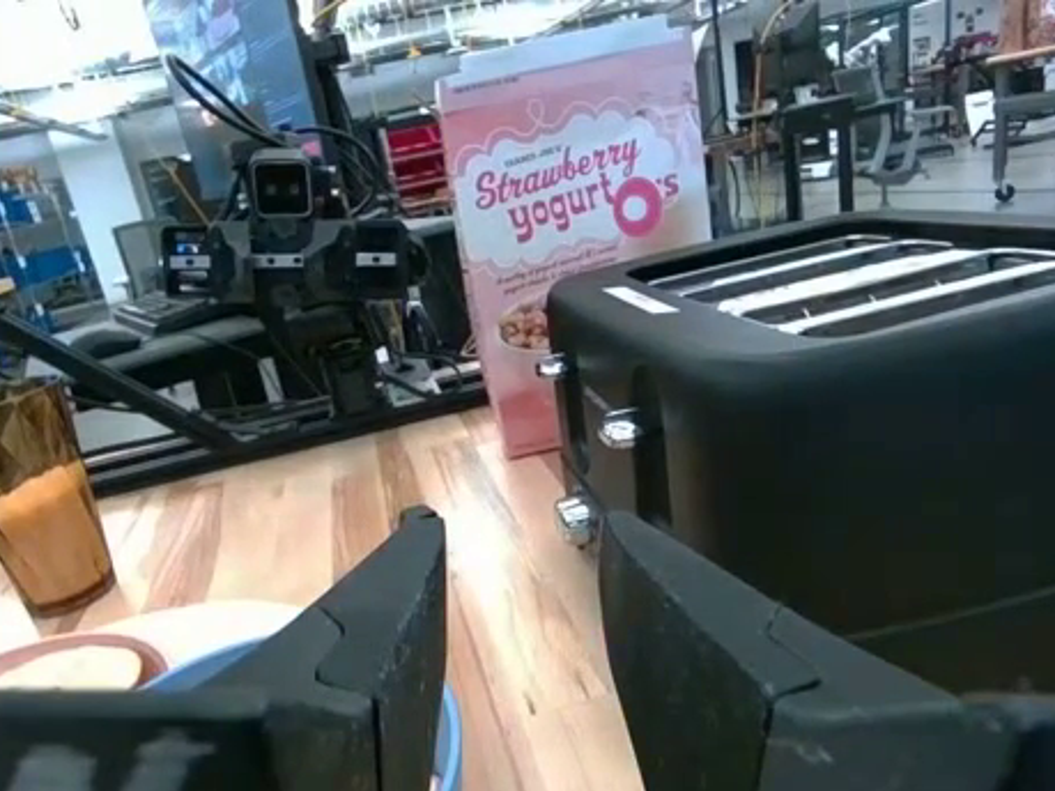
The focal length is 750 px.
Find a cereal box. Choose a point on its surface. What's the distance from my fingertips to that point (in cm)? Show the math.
Where the fingertips would meet: pixel (517, 545), depth: about 10.9 cm
Cereal box: pixel (568, 111), depth: about 58.4 cm
Forward = object depth - fingertip depth = 58.4 - 10.9 = 47.5 cm
Right of the fingertips: about 8.7 cm
Down from the fingertips: about -26.0 cm
Straight-line distance = sqrt(forward^2 + right^2 + down^2) = sqrt(47.5^2 + 8.7^2 + (-26.0)^2) = 54.8 cm
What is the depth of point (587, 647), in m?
0.384
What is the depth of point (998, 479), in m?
0.254
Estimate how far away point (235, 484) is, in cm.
74.6
